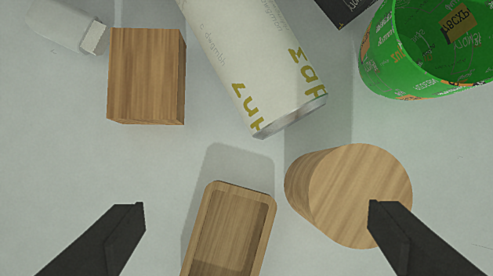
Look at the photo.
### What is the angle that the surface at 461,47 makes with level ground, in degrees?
81

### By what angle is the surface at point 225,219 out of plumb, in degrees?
90

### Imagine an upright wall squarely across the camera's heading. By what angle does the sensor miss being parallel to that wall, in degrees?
85

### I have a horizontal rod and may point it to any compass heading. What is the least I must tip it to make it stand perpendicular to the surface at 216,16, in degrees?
61

